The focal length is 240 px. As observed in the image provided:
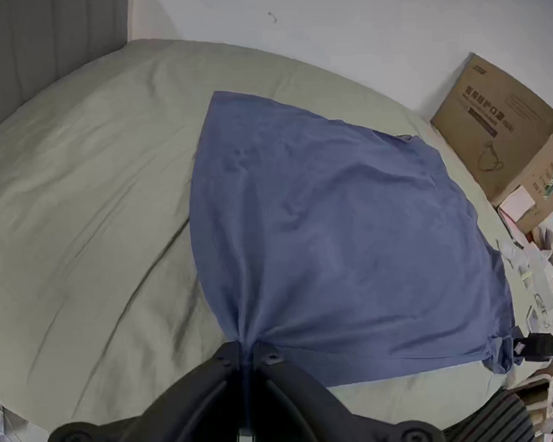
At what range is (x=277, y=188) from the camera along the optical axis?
0.281 meters

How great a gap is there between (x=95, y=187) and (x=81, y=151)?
0.086m

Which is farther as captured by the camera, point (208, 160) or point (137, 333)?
point (208, 160)

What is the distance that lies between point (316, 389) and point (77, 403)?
178mm

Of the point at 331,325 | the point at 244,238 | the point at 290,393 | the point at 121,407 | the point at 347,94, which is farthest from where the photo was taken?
the point at 347,94

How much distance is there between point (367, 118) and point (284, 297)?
1.980 feet

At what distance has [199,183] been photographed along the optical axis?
10.09 inches

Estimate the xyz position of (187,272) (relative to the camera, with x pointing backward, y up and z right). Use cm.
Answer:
(-19.6, -4.5, -7.8)

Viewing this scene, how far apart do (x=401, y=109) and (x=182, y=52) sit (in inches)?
35.51

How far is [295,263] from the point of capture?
0.697 ft

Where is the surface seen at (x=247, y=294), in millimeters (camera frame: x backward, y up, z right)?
(-175, -56, -21)

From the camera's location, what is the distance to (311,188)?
11.68 inches

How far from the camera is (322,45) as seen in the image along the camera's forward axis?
853mm

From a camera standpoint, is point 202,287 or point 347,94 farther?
point 347,94

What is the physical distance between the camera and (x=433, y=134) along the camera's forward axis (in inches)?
35.25

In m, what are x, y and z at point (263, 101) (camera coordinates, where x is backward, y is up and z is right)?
(-0.443, 0.240, -0.020)

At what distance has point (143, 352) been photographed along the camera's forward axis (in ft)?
0.467

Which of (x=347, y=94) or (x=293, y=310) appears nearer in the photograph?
(x=293, y=310)

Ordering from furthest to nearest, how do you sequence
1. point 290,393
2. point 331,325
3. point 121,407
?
point 331,325, point 121,407, point 290,393

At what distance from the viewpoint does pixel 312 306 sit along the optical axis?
0.621 ft

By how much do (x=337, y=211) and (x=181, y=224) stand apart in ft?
0.575

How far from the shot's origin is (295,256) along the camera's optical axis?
0.716 feet

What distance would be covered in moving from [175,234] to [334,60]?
3.485 feet
